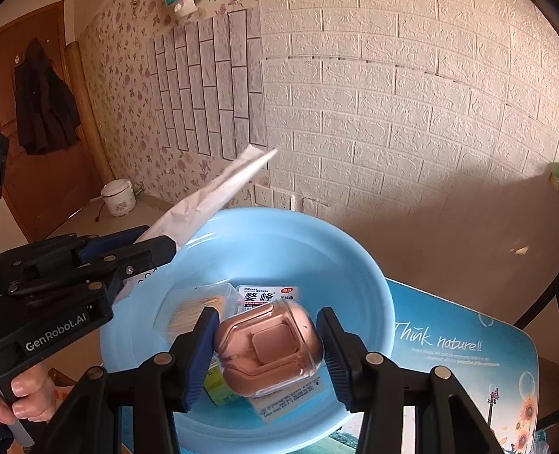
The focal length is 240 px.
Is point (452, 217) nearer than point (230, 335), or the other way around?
point (230, 335)

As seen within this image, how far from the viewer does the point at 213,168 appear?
3.320 feet

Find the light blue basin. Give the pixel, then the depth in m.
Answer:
[330, 247], 0.253 m

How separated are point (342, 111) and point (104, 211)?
181.2 centimetres

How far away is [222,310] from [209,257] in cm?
7.1

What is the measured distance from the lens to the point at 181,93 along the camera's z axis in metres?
0.85

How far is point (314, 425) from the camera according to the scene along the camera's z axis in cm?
10.3

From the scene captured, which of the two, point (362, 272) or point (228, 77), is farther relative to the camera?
point (228, 77)

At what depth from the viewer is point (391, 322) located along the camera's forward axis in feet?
0.52

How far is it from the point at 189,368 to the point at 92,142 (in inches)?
85.58

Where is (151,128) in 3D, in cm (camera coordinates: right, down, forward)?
(-66.9, -54.5, 107.8)

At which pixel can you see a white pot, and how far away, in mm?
[119, 198], 1377 mm

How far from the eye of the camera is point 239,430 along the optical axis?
110 millimetres

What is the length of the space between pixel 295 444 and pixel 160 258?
0.14m

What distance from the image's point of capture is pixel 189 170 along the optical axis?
1109 mm

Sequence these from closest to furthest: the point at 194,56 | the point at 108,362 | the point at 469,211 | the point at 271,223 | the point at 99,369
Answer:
the point at 99,369 < the point at 108,362 < the point at 271,223 < the point at 469,211 < the point at 194,56

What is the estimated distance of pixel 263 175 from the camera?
0.88 meters

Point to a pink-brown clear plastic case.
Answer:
(269, 353)

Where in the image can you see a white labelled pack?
(267, 296)

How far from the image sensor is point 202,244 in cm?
27.3

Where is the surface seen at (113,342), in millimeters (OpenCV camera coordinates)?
(-132, 89, 143)
